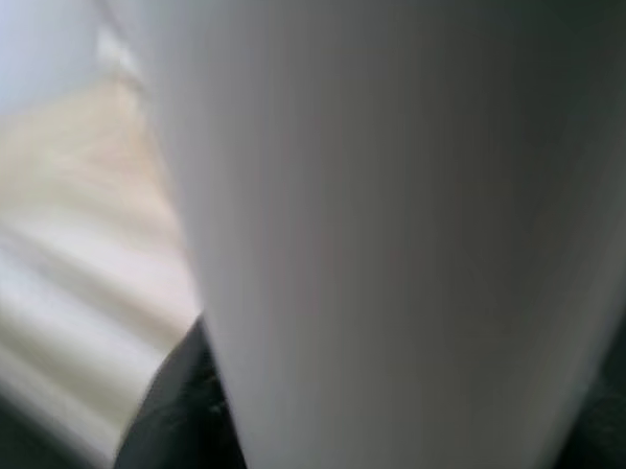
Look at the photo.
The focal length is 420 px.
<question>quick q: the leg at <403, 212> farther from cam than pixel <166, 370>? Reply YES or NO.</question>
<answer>NO</answer>
